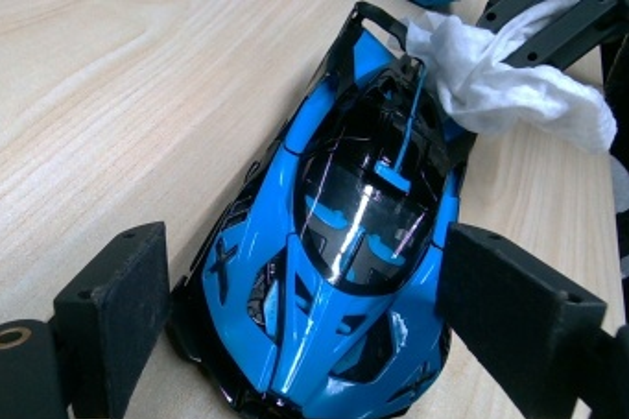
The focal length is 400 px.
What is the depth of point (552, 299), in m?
0.062
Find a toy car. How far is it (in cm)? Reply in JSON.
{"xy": [310, 327], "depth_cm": 8.4}
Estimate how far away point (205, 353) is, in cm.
8.6
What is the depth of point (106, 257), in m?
0.073
